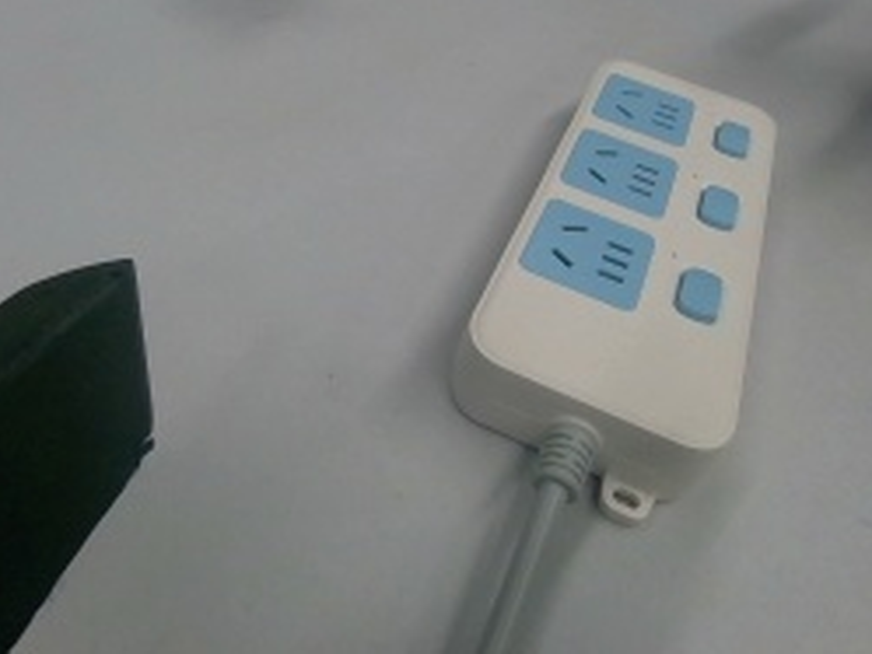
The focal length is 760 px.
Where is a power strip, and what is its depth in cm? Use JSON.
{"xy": [607, 333], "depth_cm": 19.9}
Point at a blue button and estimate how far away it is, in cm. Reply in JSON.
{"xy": [698, 288], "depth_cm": 21.3}
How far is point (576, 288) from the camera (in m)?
0.21
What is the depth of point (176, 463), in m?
0.19
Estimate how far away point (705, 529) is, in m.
0.20
